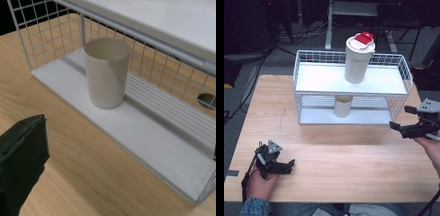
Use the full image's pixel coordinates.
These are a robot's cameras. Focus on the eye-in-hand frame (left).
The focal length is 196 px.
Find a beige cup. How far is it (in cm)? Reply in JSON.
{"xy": [106, 71], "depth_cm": 28.7}
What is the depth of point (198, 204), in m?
0.251
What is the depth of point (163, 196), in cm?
26.5
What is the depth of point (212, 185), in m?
0.213
